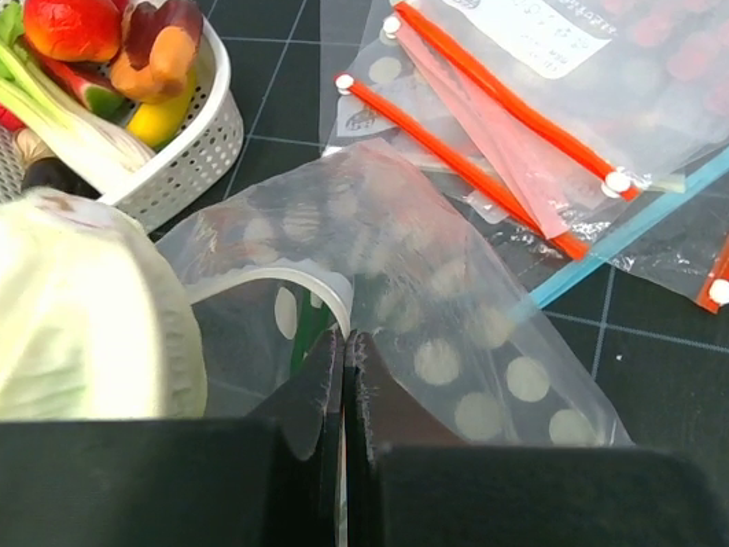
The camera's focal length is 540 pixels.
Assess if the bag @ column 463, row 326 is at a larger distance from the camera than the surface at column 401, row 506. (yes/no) yes
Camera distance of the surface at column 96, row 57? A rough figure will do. The camera is 482 millimeters from the surface at column 96, row 57.
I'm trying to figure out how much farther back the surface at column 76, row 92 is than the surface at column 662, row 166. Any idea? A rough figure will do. by 83 millimeters
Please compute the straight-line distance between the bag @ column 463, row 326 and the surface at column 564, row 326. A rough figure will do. About 72 millimeters.
